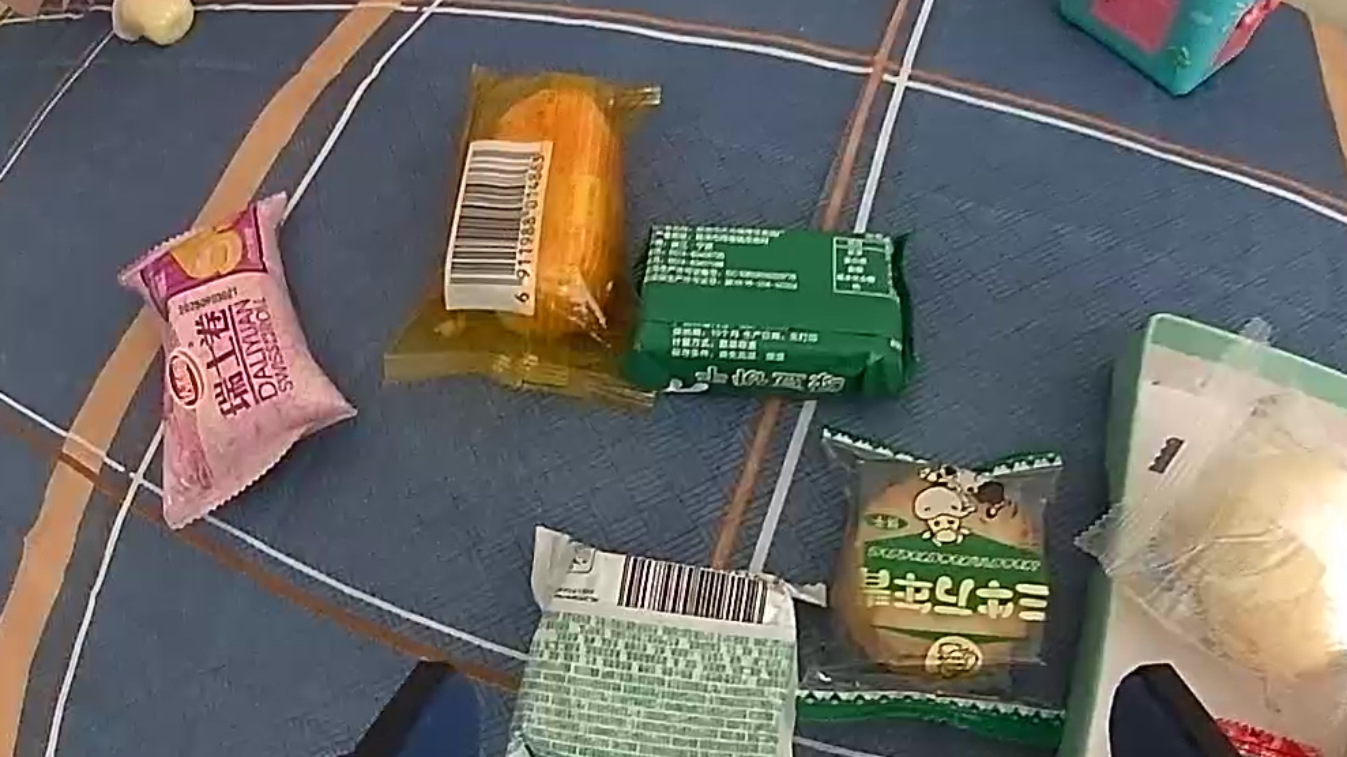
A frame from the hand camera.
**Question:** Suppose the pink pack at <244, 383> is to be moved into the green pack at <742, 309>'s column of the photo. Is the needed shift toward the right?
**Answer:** yes

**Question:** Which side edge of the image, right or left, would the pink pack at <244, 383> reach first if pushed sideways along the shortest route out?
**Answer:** left

